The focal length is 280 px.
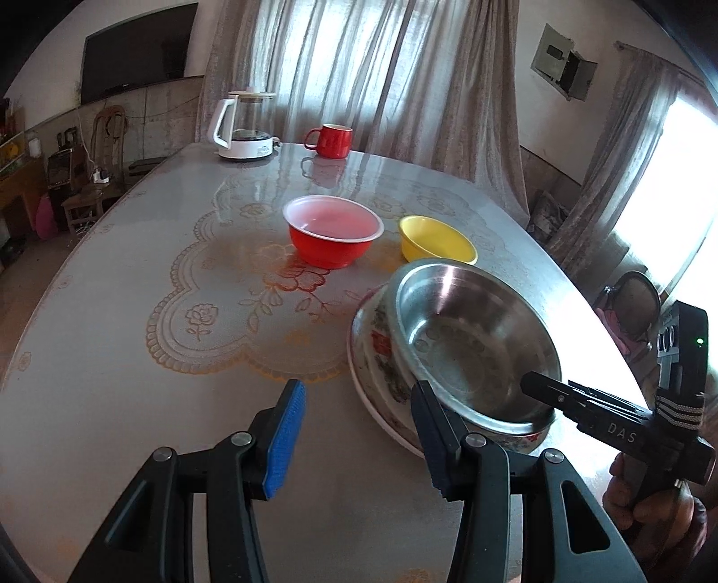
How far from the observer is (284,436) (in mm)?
84

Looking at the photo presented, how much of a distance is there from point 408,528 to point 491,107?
2006 millimetres

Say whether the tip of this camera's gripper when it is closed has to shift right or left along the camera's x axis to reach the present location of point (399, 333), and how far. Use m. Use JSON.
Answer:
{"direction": "right", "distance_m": 0.029}

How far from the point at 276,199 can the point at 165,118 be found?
1744 mm

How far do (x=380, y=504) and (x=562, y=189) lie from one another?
290.6 centimetres

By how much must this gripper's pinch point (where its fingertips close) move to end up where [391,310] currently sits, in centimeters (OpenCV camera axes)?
(2.5, -3.7, 6.0)

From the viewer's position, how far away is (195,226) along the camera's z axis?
305 mm

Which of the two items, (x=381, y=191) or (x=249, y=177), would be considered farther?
(x=381, y=191)

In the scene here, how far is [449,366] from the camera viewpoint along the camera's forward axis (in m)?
0.229

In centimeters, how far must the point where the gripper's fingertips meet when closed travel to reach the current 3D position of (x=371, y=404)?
5.0

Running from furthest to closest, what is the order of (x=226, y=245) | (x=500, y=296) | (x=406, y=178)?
(x=406, y=178)
(x=226, y=245)
(x=500, y=296)

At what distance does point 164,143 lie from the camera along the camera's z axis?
1270mm

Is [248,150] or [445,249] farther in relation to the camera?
[248,150]

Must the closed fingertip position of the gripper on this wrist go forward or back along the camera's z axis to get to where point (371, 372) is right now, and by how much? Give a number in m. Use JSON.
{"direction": "forward", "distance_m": 0.047}

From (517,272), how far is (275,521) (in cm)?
49.7

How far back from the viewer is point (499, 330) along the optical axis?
250 mm

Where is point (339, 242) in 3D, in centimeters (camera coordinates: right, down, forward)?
(-1.5, -6.7, 25.5)

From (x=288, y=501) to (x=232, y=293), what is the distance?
18.8cm

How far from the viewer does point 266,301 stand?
0.818ft

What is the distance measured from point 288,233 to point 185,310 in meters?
0.169

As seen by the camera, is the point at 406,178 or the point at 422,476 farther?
the point at 406,178

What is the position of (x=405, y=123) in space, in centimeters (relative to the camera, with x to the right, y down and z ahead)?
(31.4, -120.4, 143.0)

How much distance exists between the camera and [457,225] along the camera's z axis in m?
0.496

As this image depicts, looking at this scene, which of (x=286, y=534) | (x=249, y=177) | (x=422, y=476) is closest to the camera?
(x=286, y=534)

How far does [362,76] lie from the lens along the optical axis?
120.1 centimetres

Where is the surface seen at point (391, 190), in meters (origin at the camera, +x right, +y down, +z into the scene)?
(0.073, -0.256, 0.535)

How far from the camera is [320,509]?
0.141m
